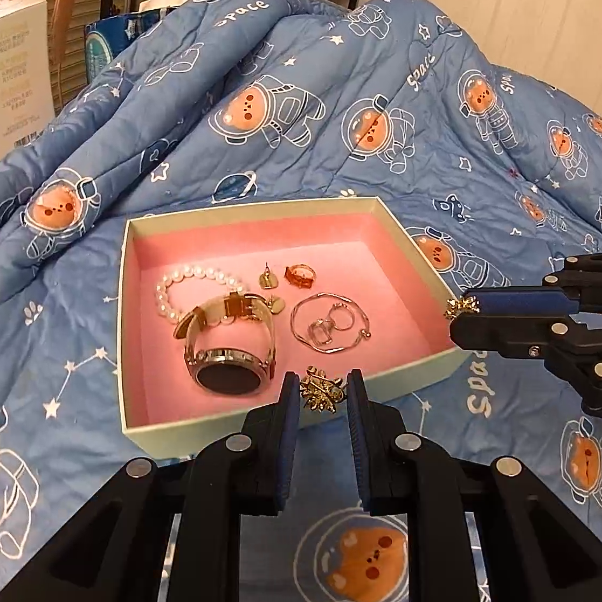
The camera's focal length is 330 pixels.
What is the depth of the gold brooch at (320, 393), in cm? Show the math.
Real size ≈ 1.5 cm
Edge pixels: (314, 411), (327, 377)
Size in the image = √((327 − 314)² + (411 − 377)²) = 36 px
Depth = focal length × real size ÷ size in the image = 330 × 1.5 ÷ 36 = 13.8 cm
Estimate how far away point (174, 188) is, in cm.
27.8
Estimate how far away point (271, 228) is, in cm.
25.1
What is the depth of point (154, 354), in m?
0.185
